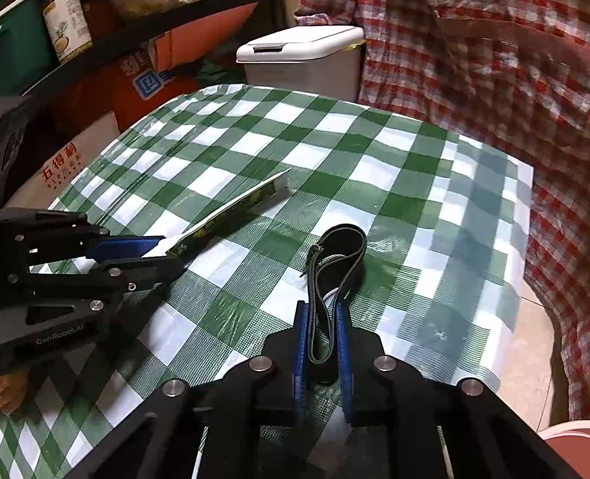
Q1. Measure how far point (x=122, y=403) and point (x=289, y=200) are from each other.
a) 85 mm
b) 41 mm
c) 177 mm
d) 368 mm
A1. c

Q2. Please tell me the depth of point (x=523, y=68) as seen from the camera.
a) 838 mm
b) 568 mm
c) 261 mm
d) 385 mm
A2. c

Q3. distance camera point (x=289, y=200)
a) 44 mm
b) 200 mm
c) 21 mm
d) 94 mm
A3. b

Q4. Judge whether point (x=122, y=403) lies more than 68 mm away from the camera.
a) No
b) Yes
A4. b

Q5. How far does the camera sit from point (x=366, y=383)?
a) 144 mm
b) 36 mm
c) 18 mm
d) 72 mm
A5. d

